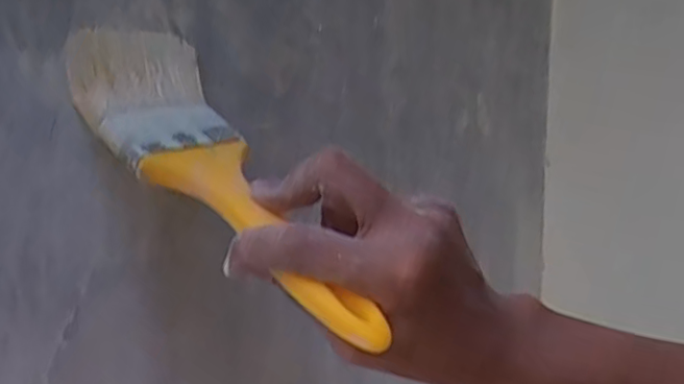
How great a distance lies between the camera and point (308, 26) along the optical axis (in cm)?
45.4

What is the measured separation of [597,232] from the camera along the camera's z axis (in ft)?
2.943

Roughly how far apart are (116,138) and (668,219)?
30.68 inches

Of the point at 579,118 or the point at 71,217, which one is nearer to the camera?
the point at 71,217

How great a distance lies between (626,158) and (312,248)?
2.147 ft

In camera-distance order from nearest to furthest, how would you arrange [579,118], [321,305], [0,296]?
[321,305] < [0,296] < [579,118]

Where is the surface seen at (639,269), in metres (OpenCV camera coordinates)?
(0.437, 0.114, 0.953)

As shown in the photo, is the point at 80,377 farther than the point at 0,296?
Yes

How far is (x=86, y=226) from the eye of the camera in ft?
1.041

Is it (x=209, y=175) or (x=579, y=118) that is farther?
(x=579, y=118)

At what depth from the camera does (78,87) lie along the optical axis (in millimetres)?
305

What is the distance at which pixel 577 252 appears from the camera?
3.041ft

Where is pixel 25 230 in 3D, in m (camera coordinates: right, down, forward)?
(-0.142, 0.017, 0.291)

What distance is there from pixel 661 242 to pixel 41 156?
0.846m

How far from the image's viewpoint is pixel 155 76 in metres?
0.332

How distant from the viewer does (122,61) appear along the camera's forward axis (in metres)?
0.320

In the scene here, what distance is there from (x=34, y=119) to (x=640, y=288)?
36.87 inches

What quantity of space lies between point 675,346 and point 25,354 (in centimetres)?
31.5

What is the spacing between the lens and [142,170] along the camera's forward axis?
286 mm

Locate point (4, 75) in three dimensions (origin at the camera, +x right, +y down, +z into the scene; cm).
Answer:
(-14.5, -5.0, 27.9)

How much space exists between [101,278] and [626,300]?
91.0 centimetres

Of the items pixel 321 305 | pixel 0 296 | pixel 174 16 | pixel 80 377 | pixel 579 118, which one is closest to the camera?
pixel 321 305

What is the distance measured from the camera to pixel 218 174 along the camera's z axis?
0.952 feet
